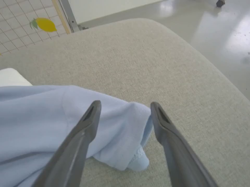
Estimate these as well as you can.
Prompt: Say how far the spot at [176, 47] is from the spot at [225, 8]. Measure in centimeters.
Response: ~122 centimeters

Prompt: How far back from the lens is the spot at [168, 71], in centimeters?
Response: ~23 centimeters

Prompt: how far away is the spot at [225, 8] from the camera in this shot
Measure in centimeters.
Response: ~104 centimeters

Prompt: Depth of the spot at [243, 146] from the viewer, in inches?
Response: ~6 inches

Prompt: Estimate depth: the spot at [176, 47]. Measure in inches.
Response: ~11 inches

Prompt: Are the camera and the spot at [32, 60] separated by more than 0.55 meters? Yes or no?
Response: no

